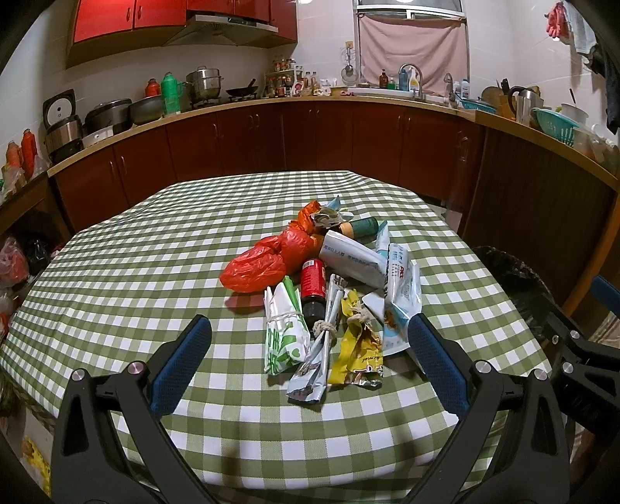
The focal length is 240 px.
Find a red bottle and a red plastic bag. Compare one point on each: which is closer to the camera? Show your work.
Red bottle: pixel (154, 88), depth ≈ 108.9 cm
Red plastic bag: pixel (274, 258), depth ≈ 22.5 cm
Depths: 22.5 < 108.9
Closer to the camera: red plastic bag
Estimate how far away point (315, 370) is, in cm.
14.9
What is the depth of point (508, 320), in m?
0.17
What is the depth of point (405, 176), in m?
1.67
